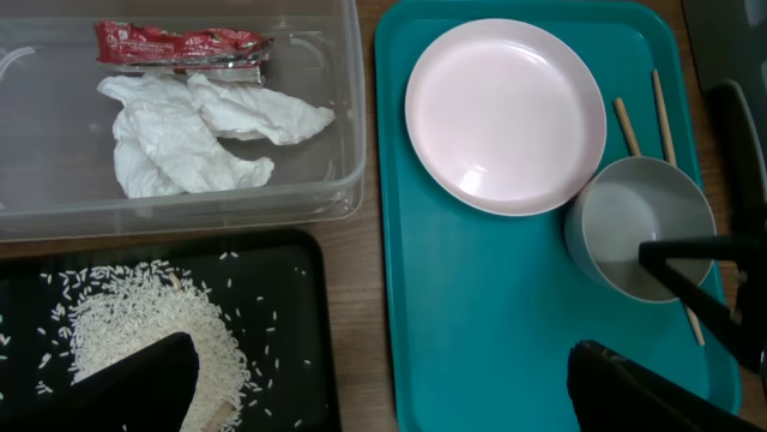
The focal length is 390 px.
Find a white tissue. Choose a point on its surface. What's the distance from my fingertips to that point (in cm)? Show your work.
Where the fingertips would meet: pixel (380, 355), depth ≈ 9.5 cm
White tissue: pixel (246, 112), depth ≈ 29.8 cm
Ahead = object depth - fingertip depth = 29.8 - 9.5 = 20.3 cm
Right of the fingertips ≈ -10.5 cm
Down from the fingertips ≈ -11.4 cm
Total distance = √(ahead² + right² + down²) = √(20.3² + (-10.5)² + (-11.4)²) = 25.5 cm
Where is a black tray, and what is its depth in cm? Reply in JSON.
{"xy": [276, 271], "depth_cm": 32.3}
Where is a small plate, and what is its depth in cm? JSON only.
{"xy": [505, 107], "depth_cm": 37.0}
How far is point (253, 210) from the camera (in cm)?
31.2
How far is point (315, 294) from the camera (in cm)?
32.4
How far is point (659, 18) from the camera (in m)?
0.392
